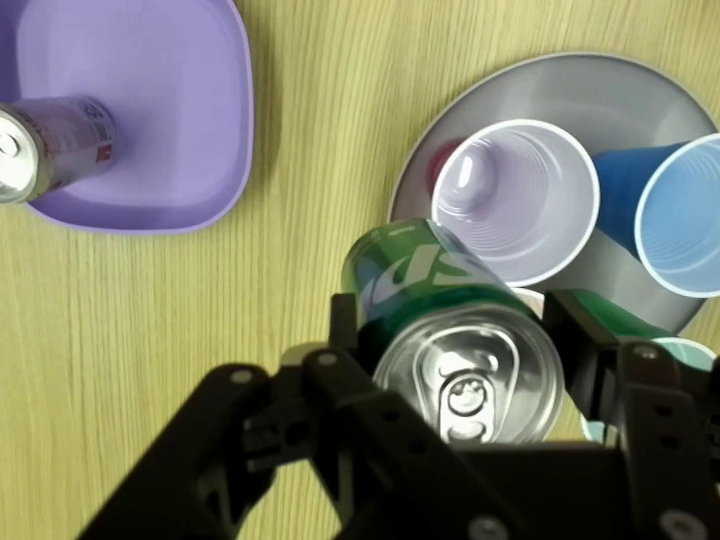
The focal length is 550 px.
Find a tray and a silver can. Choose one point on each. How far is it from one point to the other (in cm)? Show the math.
Tray: at (151, 55), depth ≈ 38.8 cm
Silver can: at (31, 145), depth ≈ 29.9 cm
Gap across the image ≈ 9.0 cm
Depth gap = 38.8 - 29.9 = 8.9 cm
Distance = sqrt(gap across the image^2 + depth gap^2) = sqrt(9.0^2 + 8.9^2) = 12.7 cm
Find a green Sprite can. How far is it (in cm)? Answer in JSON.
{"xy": [451, 332], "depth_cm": 14.8}
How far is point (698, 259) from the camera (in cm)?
36.0
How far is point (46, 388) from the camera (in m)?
0.468
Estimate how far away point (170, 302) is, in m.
0.445
